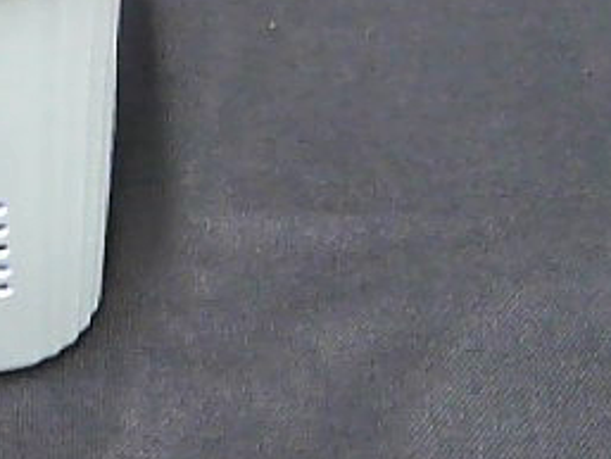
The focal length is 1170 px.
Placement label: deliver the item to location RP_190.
Under 60 cm from the camera, the point at (20, 453)?
yes

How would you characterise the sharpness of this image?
Somewhat soft and grainy.

For this image, is the camera closer to the point at (20, 231) or not, when compared with the point at (272, 288)?
yes

Between the spot at (41, 98) and the point at (186, 355), what's the distance? In cm, please. Tell me briefly.
14.8 cm

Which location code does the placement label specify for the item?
The placement label specifies location RP_190.

How far away from the viewer does the spot at (41, 98) sit? In cm, please. Answer in a sentence.
That's 31.6 cm.

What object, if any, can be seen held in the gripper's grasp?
No held object is visible.

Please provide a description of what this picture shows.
The picture shows a pale, smooth object with a rounded corner and a row of small marks or slots, partly visible at the left edge against a dark grey, fabric-like surface.

